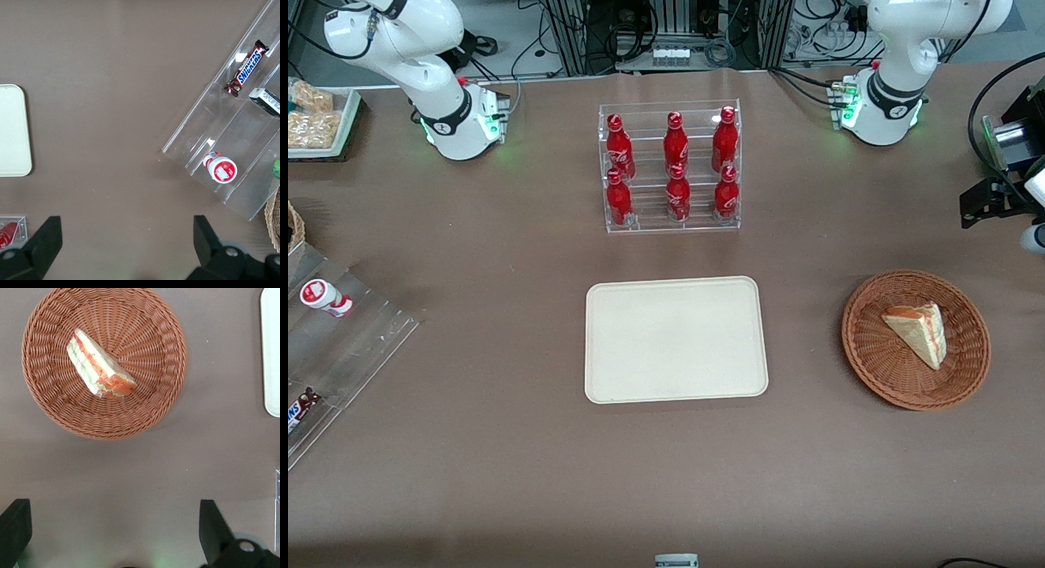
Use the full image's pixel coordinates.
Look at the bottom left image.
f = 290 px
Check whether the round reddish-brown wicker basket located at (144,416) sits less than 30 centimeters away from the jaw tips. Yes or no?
No
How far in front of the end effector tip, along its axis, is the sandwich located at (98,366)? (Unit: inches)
Close to 12.0 inches.
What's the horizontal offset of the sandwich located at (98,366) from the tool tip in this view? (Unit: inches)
From here, 1.9 inches left.
